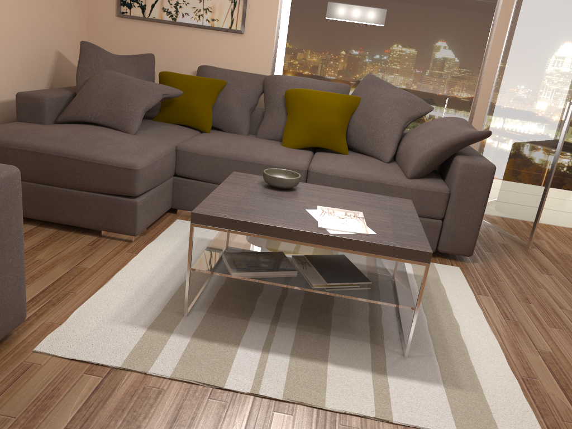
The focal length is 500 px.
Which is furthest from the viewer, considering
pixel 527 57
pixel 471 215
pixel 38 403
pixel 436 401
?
pixel 527 57

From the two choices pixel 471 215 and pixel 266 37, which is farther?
pixel 266 37

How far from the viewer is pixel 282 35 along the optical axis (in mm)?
4746

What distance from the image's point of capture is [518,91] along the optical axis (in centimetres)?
433

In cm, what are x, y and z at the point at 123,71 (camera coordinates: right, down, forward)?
(-137, -120, 416)

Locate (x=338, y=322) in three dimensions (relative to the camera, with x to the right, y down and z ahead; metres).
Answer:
(0.28, 0.57, 2.60)

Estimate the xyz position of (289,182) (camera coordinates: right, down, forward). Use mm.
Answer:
(20, -181, 2793)

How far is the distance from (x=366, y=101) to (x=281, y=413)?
2876 millimetres

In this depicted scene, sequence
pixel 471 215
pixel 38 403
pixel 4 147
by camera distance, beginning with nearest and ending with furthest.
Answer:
pixel 38 403, pixel 4 147, pixel 471 215

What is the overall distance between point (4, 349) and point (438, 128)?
3.03 m

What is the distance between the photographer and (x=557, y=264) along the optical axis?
12.8ft

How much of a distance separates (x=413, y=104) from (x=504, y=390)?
93.9 inches

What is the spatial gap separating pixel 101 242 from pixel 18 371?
132cm

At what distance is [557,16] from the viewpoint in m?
3.96

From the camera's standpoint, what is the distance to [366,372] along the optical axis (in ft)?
7.29

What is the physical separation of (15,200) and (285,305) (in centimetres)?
142

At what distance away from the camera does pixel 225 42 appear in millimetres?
4799

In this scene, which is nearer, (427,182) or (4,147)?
(4,147)

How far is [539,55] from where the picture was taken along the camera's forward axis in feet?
13.5

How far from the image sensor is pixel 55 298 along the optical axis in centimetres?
249

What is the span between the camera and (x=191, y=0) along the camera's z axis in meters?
4.71

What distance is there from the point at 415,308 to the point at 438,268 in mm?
1303

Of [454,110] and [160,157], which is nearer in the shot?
[160,157]
